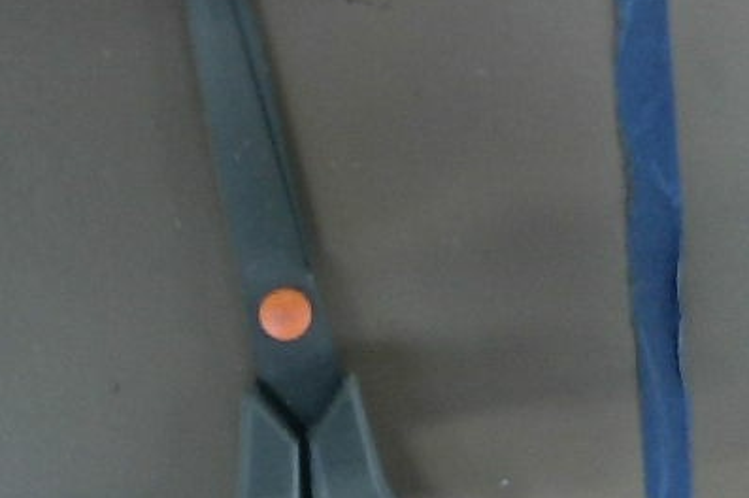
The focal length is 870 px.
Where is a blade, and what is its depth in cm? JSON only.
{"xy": [299, 368], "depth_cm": 17.6}
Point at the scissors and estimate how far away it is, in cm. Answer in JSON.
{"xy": [312, 466], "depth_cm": 17.6}
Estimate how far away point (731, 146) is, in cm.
17.0
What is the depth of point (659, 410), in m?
0.181
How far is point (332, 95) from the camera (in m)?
0.167
